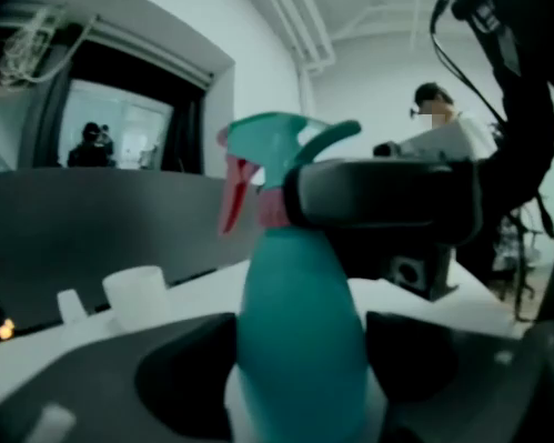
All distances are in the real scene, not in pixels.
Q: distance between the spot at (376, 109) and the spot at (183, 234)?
83.0 in
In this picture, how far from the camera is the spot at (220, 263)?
17.1 in
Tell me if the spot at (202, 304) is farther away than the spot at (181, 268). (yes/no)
no
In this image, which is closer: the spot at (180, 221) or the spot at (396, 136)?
the spot at (180, 221)
